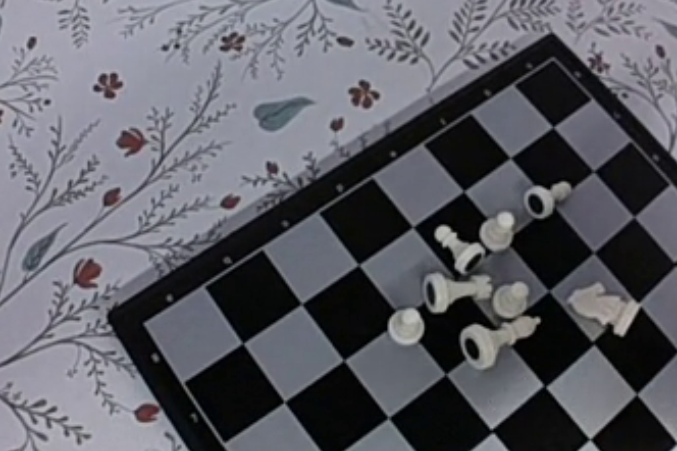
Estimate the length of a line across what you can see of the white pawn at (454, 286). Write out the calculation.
Actual size ≈ 2.9 cm
Edges: (425, 296), (486, 277)
Apparent size = √((486 - 425)² + (296 - 277)²) = 64 px
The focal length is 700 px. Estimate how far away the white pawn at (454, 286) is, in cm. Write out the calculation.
Distance from the camera = focal length × actual size / apparent size = 700 × 2.9 / 64 = 31.7 cm
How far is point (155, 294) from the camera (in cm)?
29.6
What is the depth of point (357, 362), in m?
0.29
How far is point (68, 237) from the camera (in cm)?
32.0
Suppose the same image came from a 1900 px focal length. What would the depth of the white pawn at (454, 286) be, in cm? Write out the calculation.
Distance from the camera = focal length × actual size / apparent size = 1900 × 2.9 / 64 = 86.1 cm
